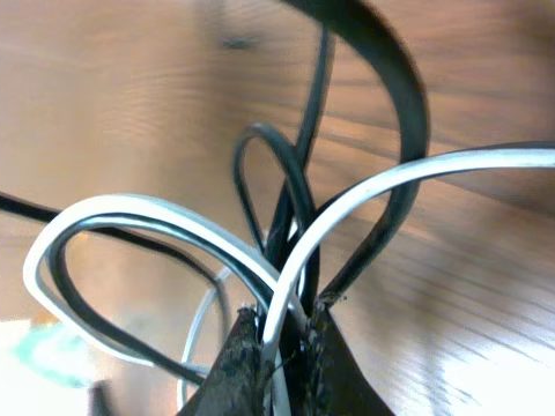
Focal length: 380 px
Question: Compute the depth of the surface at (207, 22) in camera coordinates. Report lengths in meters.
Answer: 0.338 m.

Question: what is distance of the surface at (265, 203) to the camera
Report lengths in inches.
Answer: 9.5 in.

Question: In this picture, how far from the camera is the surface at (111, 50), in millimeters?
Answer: 732 mm.

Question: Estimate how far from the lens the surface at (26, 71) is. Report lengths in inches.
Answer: 29.3 in.

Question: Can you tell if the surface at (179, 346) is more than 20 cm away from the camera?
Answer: Yes.

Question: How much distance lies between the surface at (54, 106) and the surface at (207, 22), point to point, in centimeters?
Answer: 60.6 cm.

